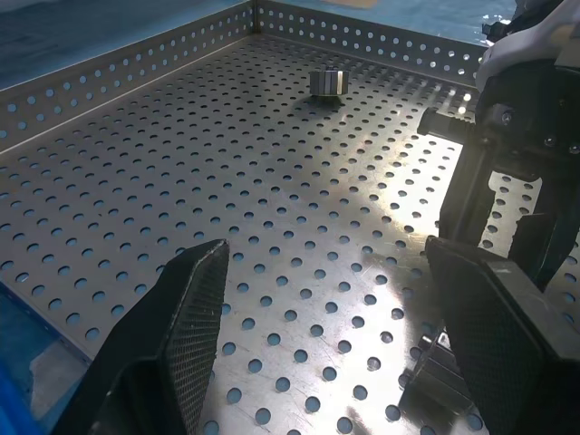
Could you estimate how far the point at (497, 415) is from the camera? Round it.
7 cm
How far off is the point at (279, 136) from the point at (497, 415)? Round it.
25 cm
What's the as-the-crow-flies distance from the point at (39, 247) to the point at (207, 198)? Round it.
10 cm
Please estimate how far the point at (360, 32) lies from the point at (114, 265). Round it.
35 cm
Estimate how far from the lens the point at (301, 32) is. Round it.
42 cm
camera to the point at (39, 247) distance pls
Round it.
20 cm
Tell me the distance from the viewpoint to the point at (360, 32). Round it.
39 cm
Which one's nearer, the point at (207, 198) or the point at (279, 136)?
The point at (207, 198)
